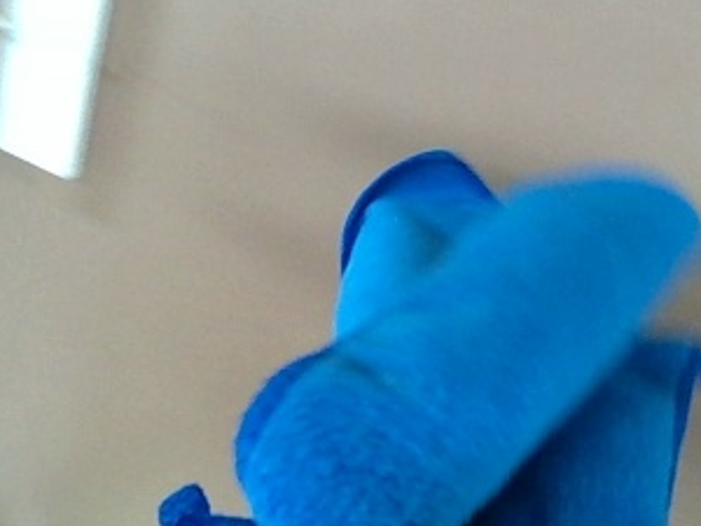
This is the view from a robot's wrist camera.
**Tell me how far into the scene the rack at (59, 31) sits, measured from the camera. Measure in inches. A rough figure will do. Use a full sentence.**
The range from the camera to the rack at (59, 31) is 31 in.

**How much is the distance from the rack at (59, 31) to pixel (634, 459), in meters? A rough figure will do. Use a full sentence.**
The distance from the rack at (59, 31) to pixel (634, 459) is 0.73 m.

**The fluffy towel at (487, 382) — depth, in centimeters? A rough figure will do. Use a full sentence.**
Relative to the camera, the fluffy towel at (487, 382) sits at a depth of 16 cm.

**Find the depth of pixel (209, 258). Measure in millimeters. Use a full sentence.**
Along the camera's viewing axis, pixel (209, 258) is 732 mm out.

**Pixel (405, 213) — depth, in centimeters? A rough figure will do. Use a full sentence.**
From the lens, pixel (405, 213) is about 29 cm away.

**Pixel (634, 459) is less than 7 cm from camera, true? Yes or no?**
No.

